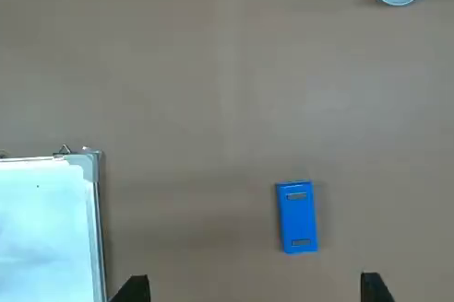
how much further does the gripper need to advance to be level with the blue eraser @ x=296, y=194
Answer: Estimated 38.2 cm.
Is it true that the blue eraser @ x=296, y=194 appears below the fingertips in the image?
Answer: No.
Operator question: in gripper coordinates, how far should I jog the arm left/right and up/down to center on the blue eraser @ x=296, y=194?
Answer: It's 3.5 cm right and 5.6 cm down.
